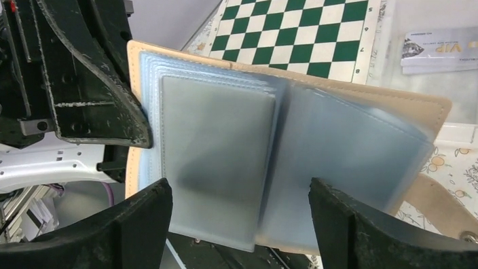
(1) how far sideways is the whitish credit card at (451,47) from the tool tip
Measure in centimeters.
Solution: 27.0 cm to the right
(2) Looking at this photo, what's the depth of the whitish credit card at (451,47), in centimeters?
Solution: About 37.2 cm
